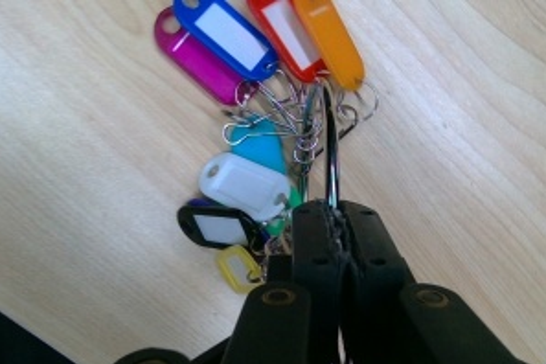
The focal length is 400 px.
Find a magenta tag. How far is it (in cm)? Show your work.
Location: (214, 76)
Edge pixels: (186, 71), (206, 50)
Apparent size = √((206 − 186)² + (71 − 50)²) = 29 px
Real size ≈ 1.2 cm
Depth = focal length × real size / apparent size = 400 × 1.2 / 29 = 16.6 cm
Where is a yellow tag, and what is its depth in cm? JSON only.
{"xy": [241, 271], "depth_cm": 18.7}
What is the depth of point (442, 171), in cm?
19.8
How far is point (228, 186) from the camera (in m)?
0.172
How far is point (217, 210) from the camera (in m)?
0.174
